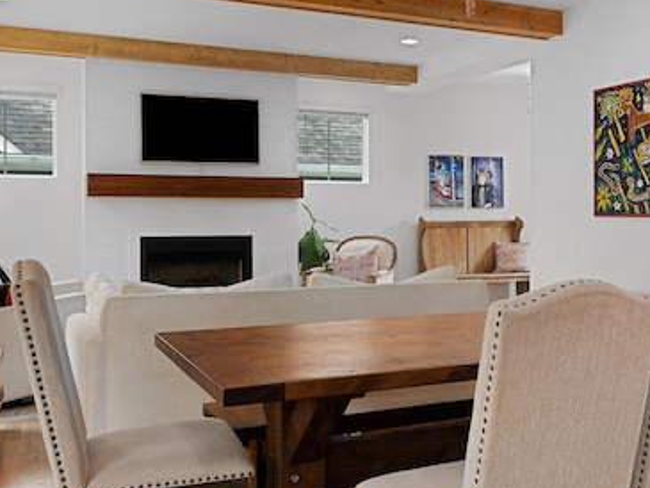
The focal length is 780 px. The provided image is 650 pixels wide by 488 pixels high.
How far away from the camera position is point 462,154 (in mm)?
8710

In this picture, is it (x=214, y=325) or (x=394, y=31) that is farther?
(x=394, y=31)

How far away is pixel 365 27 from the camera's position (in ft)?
20.0

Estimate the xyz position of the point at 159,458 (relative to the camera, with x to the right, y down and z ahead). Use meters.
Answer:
(-0.42, 0.55, 2.11)

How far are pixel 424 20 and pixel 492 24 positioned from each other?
50cm

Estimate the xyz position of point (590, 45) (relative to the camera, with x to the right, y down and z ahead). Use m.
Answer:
(1.80, -1.35, 5.09)

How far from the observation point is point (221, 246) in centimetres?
740

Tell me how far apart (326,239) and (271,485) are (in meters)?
6.00

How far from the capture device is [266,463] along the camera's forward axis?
2483mm

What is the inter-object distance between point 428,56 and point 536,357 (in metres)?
6.02

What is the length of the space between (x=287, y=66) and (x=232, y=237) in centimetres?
167

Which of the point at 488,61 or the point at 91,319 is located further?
the point at 488,61

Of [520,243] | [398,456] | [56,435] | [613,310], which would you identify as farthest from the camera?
[520,243]

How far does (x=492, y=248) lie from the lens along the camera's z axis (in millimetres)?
8642

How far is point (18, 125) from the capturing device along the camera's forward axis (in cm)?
730

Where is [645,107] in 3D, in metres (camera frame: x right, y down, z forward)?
(1.97, -0.84, 4.59)

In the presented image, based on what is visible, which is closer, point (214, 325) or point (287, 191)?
point (214, 325)

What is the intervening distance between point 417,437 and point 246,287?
1336mm

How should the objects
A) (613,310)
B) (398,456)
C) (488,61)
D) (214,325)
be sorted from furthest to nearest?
1. (488,61)
2. (214,325)
3. (398,456)
4. (613,310)

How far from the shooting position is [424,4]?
5.04 meters

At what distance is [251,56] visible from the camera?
7129 mm

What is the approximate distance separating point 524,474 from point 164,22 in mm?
5253

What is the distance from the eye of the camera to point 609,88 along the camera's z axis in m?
4.90
